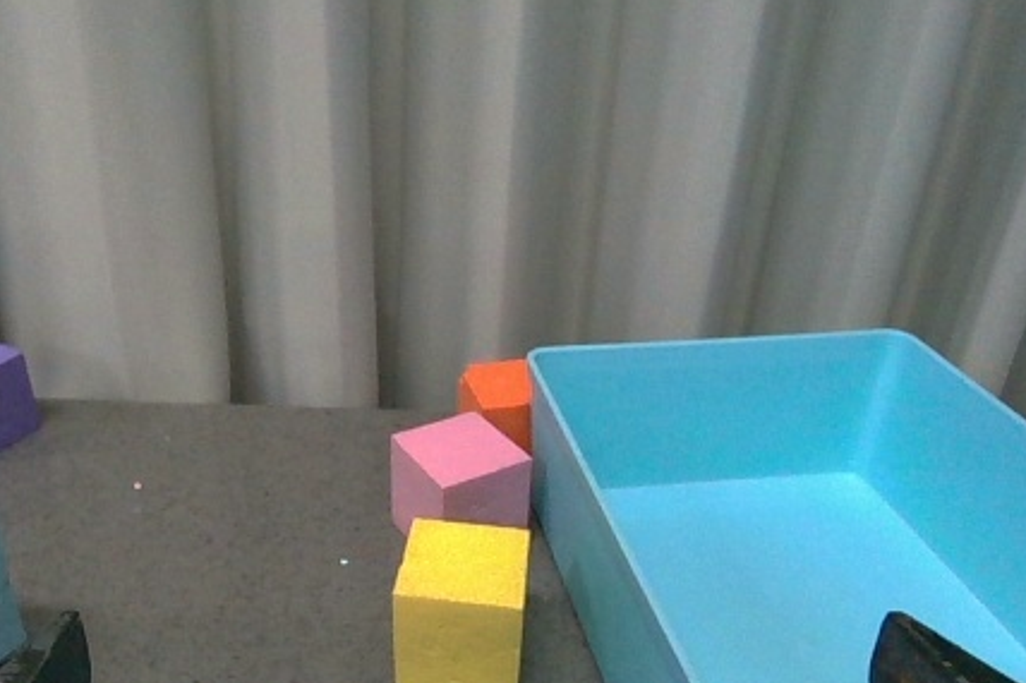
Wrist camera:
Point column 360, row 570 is 0.000 m above the table.
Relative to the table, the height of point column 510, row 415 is 0.054 m.
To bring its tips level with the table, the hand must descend 0.276 m.
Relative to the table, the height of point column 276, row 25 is 0.260 m.
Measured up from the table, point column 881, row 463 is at 0.022 m.
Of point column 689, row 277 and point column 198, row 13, point column 689, row 277 is lower.
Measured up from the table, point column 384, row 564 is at 0.000 m.
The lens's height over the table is 0.346 m.
